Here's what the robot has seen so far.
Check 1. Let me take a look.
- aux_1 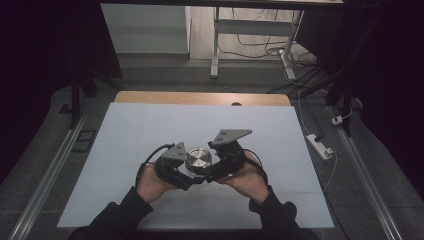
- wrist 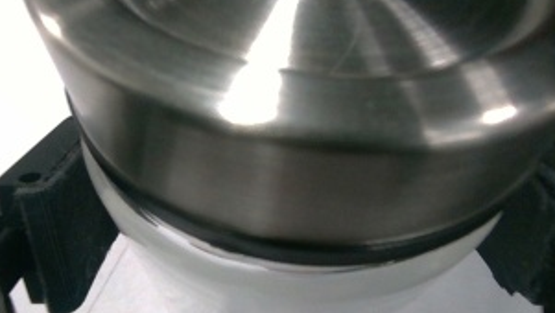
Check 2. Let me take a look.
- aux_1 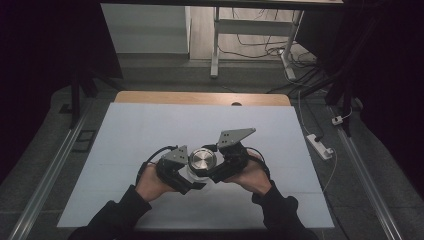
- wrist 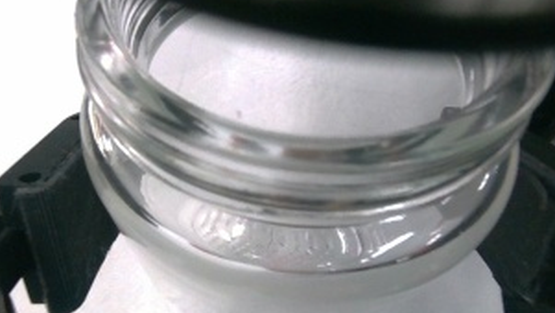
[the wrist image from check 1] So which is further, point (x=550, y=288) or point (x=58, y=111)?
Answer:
point (x=58, y=111)
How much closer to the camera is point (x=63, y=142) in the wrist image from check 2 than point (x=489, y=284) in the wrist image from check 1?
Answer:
12.2 centimeters
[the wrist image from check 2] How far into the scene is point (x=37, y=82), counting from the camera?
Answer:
23.6 centimeters
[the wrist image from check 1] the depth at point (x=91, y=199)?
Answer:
8.3 centimeters
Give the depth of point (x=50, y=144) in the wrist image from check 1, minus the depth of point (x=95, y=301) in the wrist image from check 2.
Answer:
-9.1 centimeters
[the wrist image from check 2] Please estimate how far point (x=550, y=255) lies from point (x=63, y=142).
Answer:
9.9 centimeters
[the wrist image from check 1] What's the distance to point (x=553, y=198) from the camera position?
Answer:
7.4 centimeters
